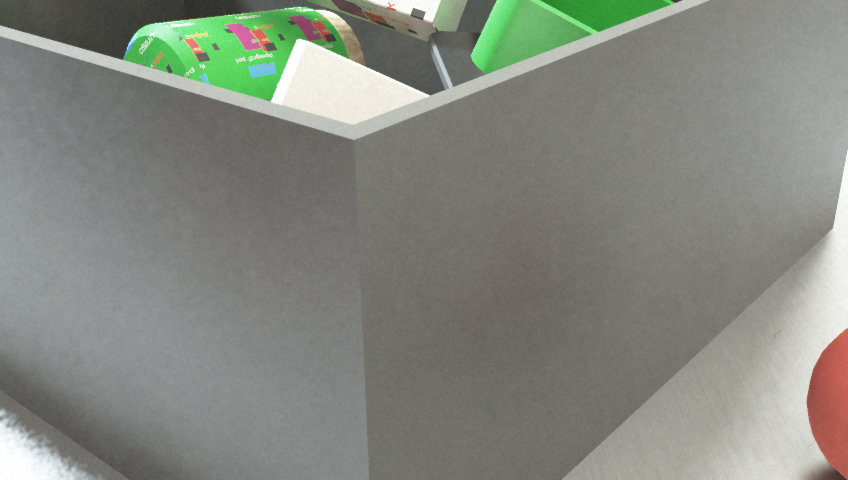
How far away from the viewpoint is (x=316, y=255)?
26.3cm

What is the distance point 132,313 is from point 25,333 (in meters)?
0.091

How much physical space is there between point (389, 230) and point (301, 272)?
0.029 meters

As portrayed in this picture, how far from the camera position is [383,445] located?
28.3 cm

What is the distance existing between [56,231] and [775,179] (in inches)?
12.96

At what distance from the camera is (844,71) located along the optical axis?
0.521 m

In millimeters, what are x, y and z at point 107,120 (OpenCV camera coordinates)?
(-98, -37, 307)

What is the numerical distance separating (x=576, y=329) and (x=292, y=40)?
34.7 cm

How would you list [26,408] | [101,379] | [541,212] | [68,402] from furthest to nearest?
[26,408] → [68,402] → [101,379] → [541,212]

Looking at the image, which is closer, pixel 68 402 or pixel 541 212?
pixel 541 212

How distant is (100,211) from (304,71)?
89mm

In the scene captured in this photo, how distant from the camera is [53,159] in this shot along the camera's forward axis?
1.110 ft

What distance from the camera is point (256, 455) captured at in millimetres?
319

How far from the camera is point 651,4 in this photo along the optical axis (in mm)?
561

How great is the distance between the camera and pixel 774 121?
459 millimetres

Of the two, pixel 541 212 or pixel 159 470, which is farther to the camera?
pixel 159 470

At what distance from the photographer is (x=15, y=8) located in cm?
78.1

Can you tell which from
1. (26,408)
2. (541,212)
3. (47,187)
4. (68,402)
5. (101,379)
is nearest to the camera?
(541,212)

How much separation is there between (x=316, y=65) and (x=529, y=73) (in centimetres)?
10.4

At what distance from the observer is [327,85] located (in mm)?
366

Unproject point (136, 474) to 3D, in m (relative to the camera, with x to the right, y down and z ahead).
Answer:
(-0.111, 0.090, 0.382)

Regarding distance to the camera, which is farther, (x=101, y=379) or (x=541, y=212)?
(x=101, y=379)

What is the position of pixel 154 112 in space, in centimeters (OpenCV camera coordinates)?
(-7.8, -3.7, 28.9)
